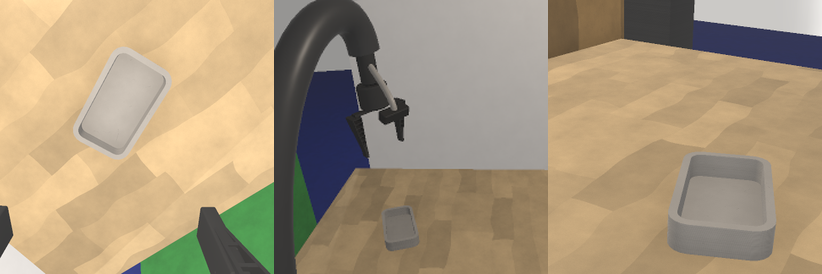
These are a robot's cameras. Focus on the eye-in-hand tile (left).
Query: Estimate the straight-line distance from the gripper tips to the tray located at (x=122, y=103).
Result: Approximately 0.260 m.
